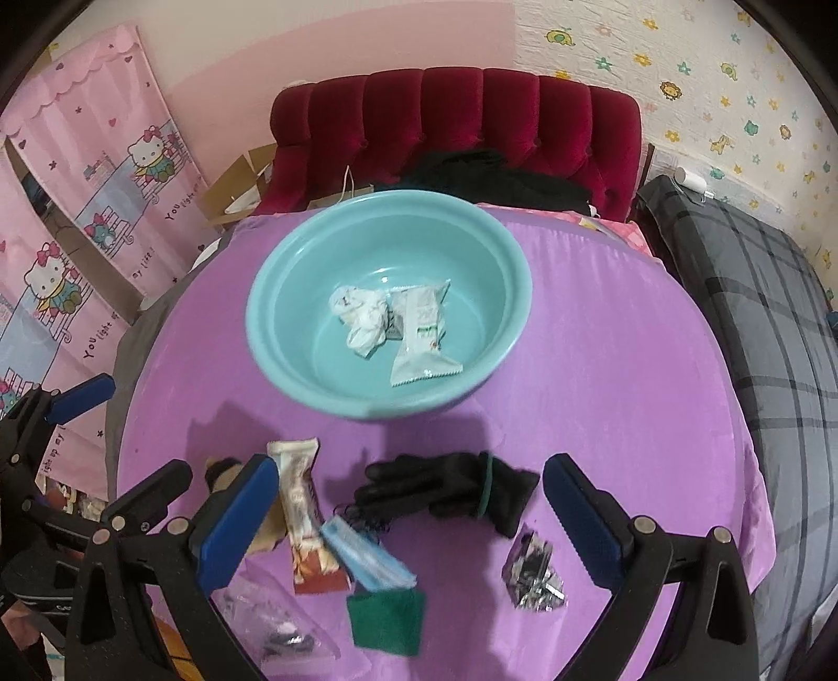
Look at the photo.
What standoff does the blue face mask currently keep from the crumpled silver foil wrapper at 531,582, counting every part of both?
3 inches

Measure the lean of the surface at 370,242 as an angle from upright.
26°

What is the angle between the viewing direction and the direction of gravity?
32°

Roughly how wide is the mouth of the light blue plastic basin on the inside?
10 inches

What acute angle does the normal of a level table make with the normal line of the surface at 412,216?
59°

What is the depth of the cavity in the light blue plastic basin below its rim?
4 inches

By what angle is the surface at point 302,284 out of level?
69°

